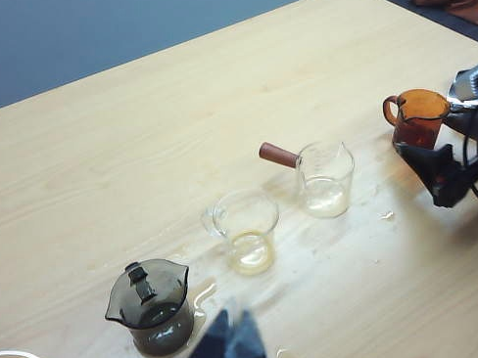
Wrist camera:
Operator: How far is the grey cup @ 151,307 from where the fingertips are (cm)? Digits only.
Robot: 33.1
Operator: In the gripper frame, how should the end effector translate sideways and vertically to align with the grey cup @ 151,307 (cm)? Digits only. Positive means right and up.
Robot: [-10.3, -23.3]
